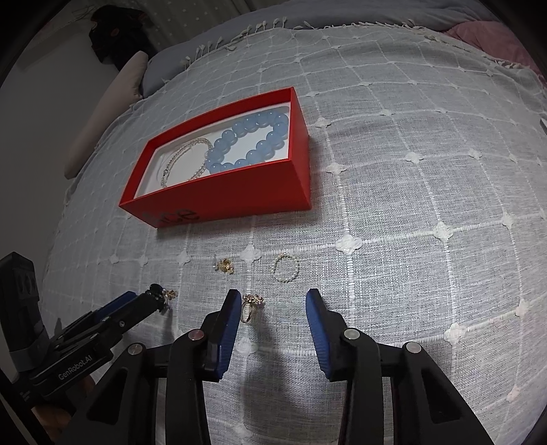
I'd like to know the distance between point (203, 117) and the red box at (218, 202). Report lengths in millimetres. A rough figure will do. 97 mm
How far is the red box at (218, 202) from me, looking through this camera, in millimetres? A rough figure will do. 158 mm
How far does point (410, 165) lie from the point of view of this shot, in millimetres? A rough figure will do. 139 mm
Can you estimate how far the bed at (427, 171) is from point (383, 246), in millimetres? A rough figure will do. 79 mm
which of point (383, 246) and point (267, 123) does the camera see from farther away point (267, 123)
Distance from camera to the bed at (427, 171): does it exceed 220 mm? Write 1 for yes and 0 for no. 0
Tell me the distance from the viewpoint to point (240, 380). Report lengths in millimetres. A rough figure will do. 126 mm
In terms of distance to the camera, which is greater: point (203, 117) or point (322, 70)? point (322, 70)
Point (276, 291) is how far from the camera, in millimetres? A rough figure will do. 143 mm
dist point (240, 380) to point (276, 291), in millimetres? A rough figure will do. 72 mm
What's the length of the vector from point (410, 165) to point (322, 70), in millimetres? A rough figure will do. 219 mm
